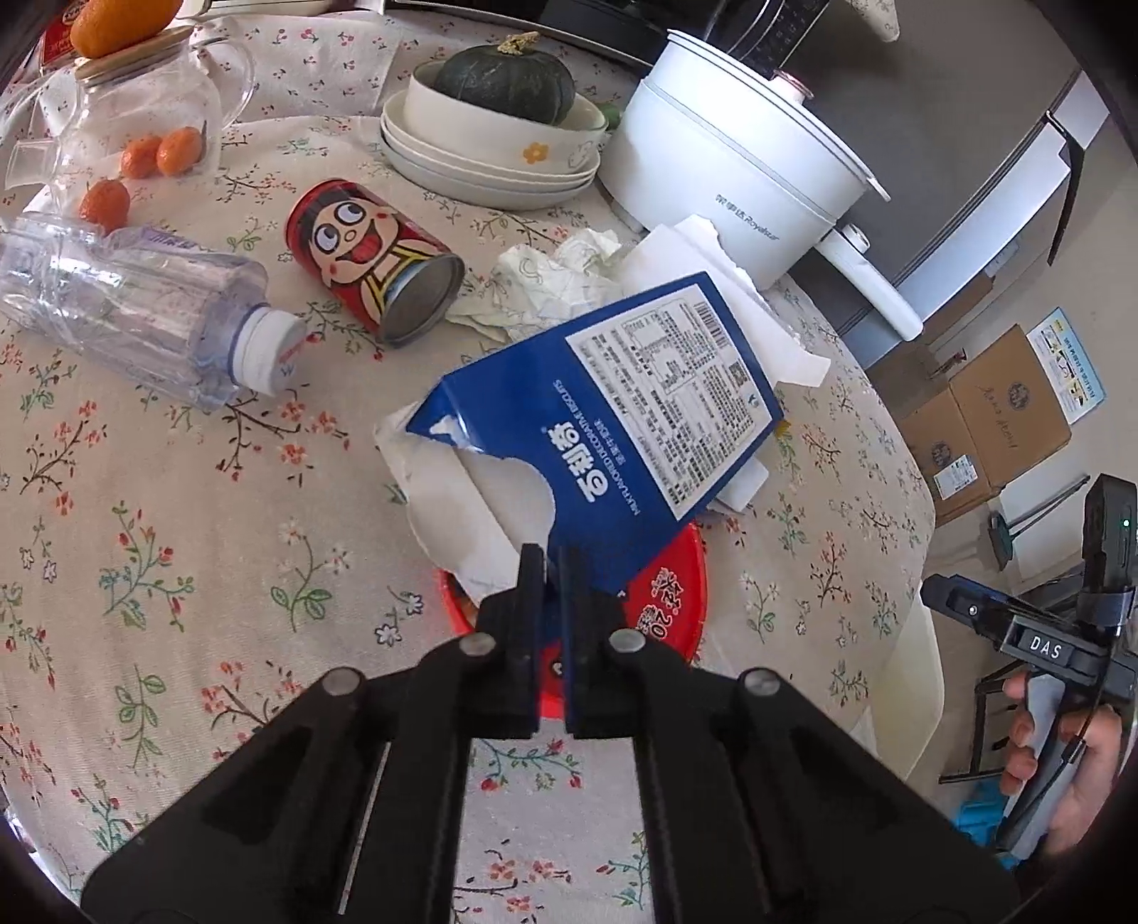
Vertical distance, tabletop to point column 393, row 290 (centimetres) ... 3.9
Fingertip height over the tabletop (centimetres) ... 4.0
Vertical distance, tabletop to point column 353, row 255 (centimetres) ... 4.0
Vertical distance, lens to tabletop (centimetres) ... 16.1
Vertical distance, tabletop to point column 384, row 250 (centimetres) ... 4.6
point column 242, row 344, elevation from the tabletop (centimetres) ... 4.0
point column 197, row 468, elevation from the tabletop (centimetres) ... 0.0
